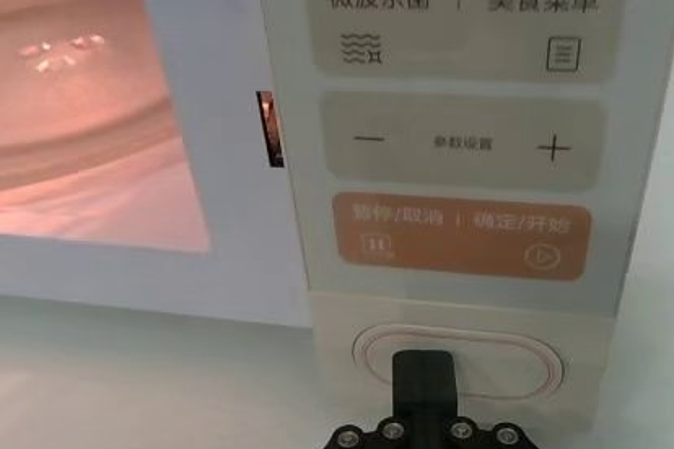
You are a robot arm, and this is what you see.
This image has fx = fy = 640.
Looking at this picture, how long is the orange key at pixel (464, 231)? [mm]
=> 59 millimetres
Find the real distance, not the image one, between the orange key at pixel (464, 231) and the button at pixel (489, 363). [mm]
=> 47 millimetres
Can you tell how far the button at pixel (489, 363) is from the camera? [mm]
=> 173 millimetres
